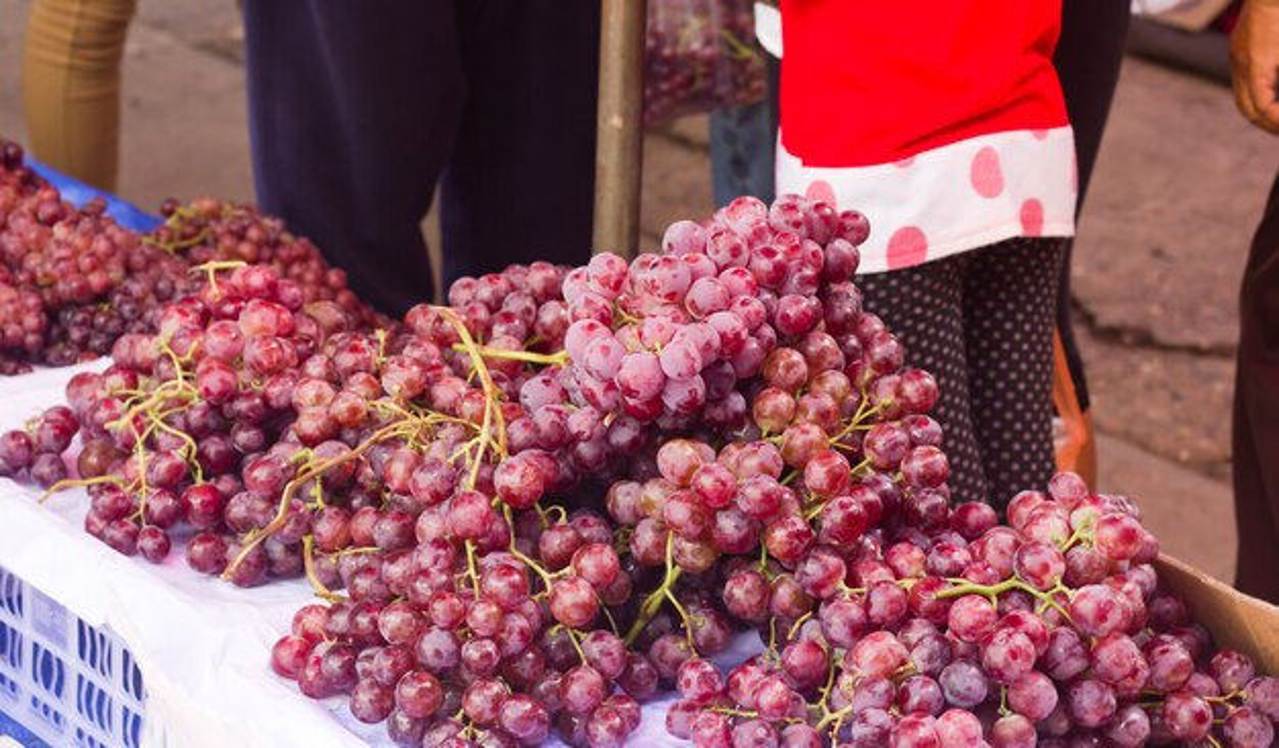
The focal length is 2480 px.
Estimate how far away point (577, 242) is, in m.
3.379
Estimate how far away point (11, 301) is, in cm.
263.1
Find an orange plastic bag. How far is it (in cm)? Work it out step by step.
Position in the image: (1071, 422)
Edge pixels: (1053, 334), (1090, 485)
Size in pixels = √((1090 - 1053)² + (485 - 334)²) = 155 px
True size ≈ 21.0 cm
Distance from the camera = focal length × true size / size in pixels = 2480 × 21.0 / 155 = 336.0 cm
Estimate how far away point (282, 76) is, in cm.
303.6
